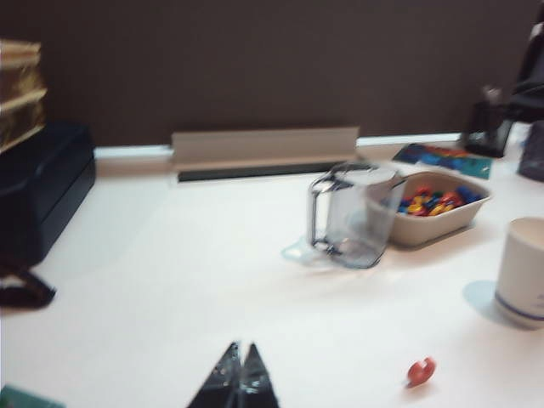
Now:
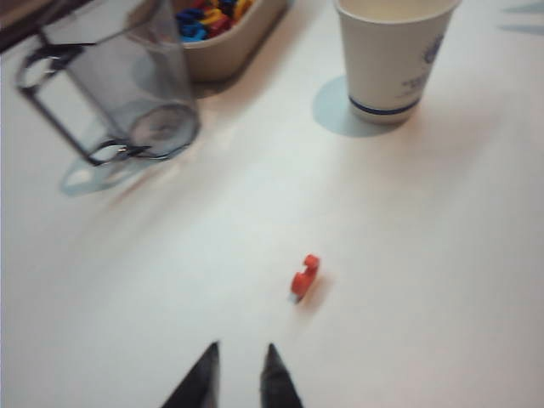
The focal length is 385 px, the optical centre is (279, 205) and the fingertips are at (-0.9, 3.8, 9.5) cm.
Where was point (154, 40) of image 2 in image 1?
[385, 204]
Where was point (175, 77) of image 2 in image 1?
[376, 230]
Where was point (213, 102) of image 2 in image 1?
[392, 254]
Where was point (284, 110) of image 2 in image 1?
[441, 281]
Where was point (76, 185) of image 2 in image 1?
[290, 256]
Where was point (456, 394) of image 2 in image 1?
out of view
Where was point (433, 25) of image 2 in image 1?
out of view
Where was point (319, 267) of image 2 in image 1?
[433, 371]
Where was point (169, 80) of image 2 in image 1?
[370, 230]
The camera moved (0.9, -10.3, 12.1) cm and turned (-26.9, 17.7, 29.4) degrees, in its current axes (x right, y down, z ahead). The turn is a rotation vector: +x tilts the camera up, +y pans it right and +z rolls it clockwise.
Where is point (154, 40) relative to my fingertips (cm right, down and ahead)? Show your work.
Match in image 1: (385, 204)
Lens distortion: small
With the camera's turn undone = (385, 204) rotated by (26.9, -17.7, -29.4) degrees = (207, -10)
Shift in x = 207 - 154 = 53 px
Pixels from centre = 207 - 279 = -72 px
Depth = (focal length * move right - pixels from centre * move ahead) / shift = (385 * 0.9 - (-72) * 12.1) / 53 = (346.5 - (-871.2)) / 53 = 1217.7 / 53 = 23.0 cm
Right of the camera = (x - centre x) * depth / focal length = (154 - 279) * 23.0 / 385 = -7.5 cm
Down from the camera = (y - centre y) * depth / focal length = (40 - 205) * 23.0 / 385 = -9.9 cm
Offset = (right, down, depth) - fingertips = (-7.5, -9.9, 23.0) - (-0.9, 3.8, 9.5) = (-6.6, -13.7, 13.5) cm
Is that point where the fingertips would close? no
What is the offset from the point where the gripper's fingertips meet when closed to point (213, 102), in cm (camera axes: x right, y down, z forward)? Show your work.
Match in image 1: (392, 254)
Lens distortion: small
With the camera's turn undone = (392, 254) rotated by (26.9, -17.7, -29.4) degrees = (239, 41)
Shift in y = 41 - 102 = -61 px
Pixels from centre = 41 - 205 = -164 px
Depth = (focal length * move down - pixels from centre * move ahead) / shift = (385 * (-10.3) - (-164) * 12.1) / (-61) = (-3965.5 - (-1984.4)) / (-61) = -1981.1 / (-61) = 32.5 cm
Right of the camera = (x - centre x) * depth / focal length = (213 - 279) * 32.5 / 385 = -5.6 cm
Down from the camera = (y - centre y) * depth / focal length = (102 - 205) * 32.5 / 385 = -8.7 cm
Offset = (right, down, depth) - fingertips = (-5.6, -8.7, 32.5) - (-0.9, 3.8, 9.5) = (-4.7, -12.5, 23.0) cm
Is that point where the fingertips would close? no
